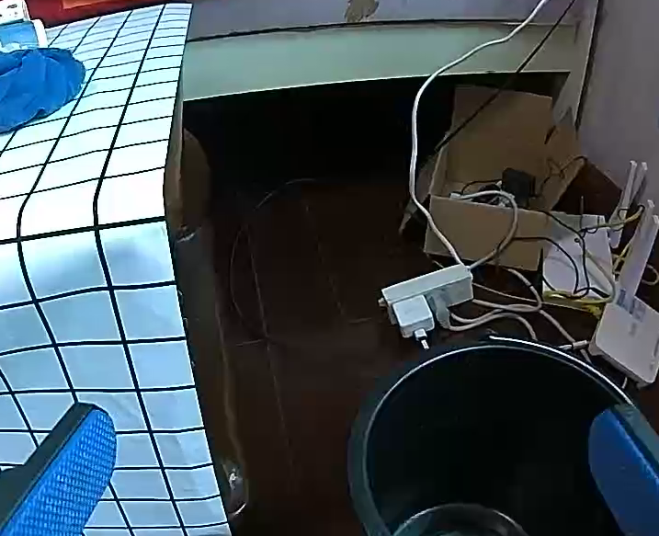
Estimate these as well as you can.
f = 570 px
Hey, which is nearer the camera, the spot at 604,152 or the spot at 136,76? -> The spot at 136,76 sits closer.
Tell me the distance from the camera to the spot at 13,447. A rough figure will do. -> It's 36 centimetres away.
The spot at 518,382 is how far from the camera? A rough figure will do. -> Somewhere near 48 centimetres.
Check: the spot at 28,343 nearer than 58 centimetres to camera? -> Yep
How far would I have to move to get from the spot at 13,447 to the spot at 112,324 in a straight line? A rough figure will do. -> Just about 16 centimetres.
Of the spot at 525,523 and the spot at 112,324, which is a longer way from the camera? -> The spot at 525,523.
